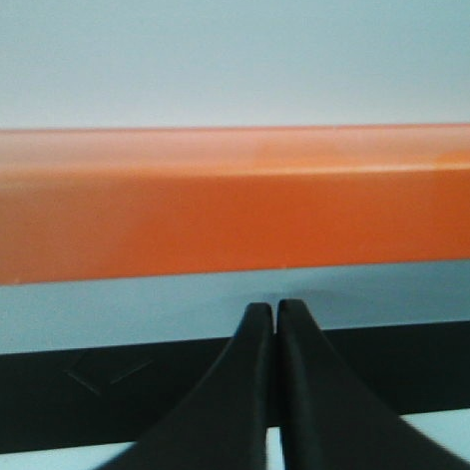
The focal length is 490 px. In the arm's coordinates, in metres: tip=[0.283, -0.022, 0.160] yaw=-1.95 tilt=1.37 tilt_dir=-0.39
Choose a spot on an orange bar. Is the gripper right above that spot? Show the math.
Orange bar: pixel (285, 199)
Where the gripper would land: (277, 337)
Offset right in the picture ~ -0.001 m
Offset up in the picture ~ -0.003 m
Picture right, in the arm's axes = (cos(yaw), sin(yaw)) = (cos(-1.95), sin(-1.95)) = (-0.370, -0.929)
Picture up, in the arm's axes = (-sin(yaw), cos(yaw)) = (0.929, -0.370)
Move = offset right * picture right + offset up * picture up = -0.001 * (-0.370, -0.929) + (-0.003) * (0.929, -0.370) = (-0.002, 0.002) m
Target = tip + move = (0.283, -0.022) + (-0.002, 0.002) = (0.281, -0.020) m
Length of the move = sqrt((-0.002)**2 + 0.002**2) = 0.003 m
Lined up (within 0.02 m)? 0.003 < 0.02, so yes
